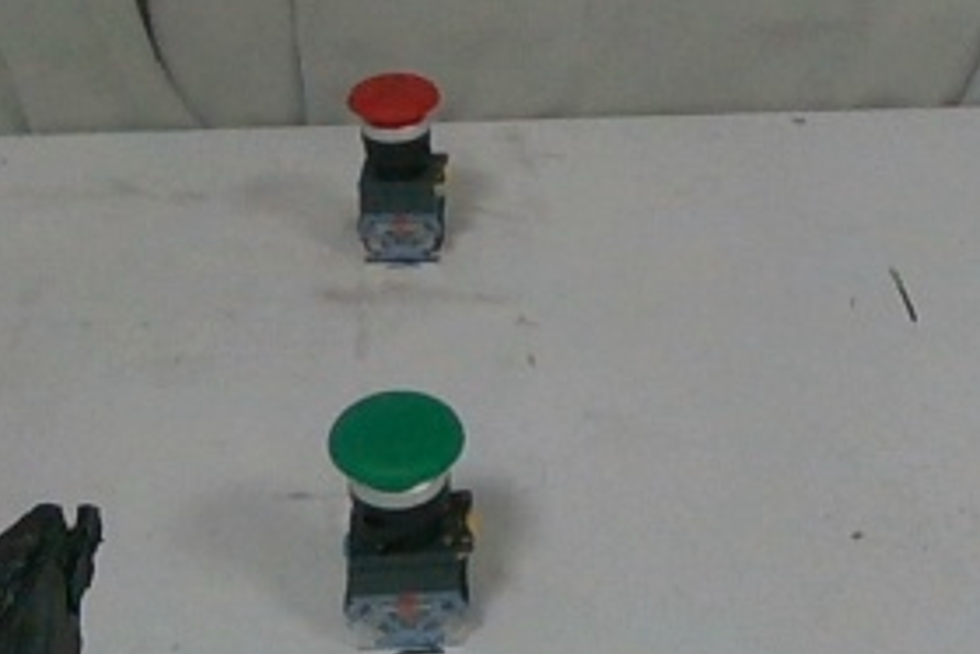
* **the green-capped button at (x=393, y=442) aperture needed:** 37 millimeters
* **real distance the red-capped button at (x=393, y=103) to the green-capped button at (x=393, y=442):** 210 millimeters
